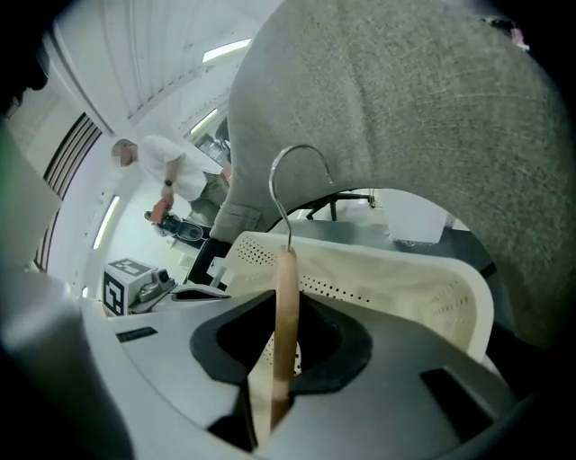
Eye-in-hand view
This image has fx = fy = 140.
camera to the point at <388, 132> distance pls
I need it in cm. Roughly is fine. Return JSON.
Answer:
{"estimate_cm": 10}
What's the range from the camera to the point at <241, 163>, in cm? Roughly is fine. Return JSON.
Answer:
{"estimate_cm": 23}
How far does the camera sit from the point at <363, 218>, in cm? Roughly is fine. Return JSON.
Answer:
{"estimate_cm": 100}
what is distance of the point at <227, 225> to the camera
I need it in cm. Roughly is fine. Return JSON.
Answer:
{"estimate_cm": 28}
Looking from the camera, how much further away is the point at <187, 138> than the point at <412, 236>, in cm? Roughly is fine. Return JSON.
Answer:
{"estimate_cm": 260}
Please tell me the depth of the point at <347, 168> as seen from the camera. I need it in cm. Roughly is fine. Return JSON.
Answer:
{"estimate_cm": 17}
